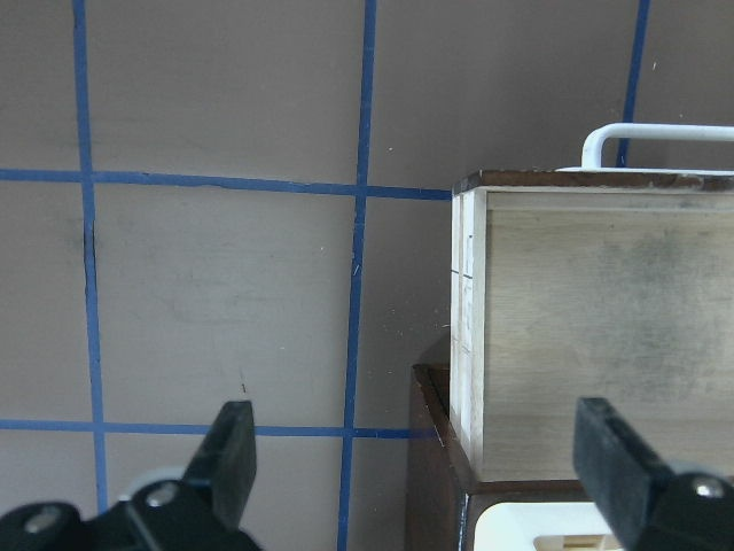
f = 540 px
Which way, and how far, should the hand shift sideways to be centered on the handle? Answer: 19.5 cm right
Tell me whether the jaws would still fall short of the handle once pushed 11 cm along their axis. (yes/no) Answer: Yes
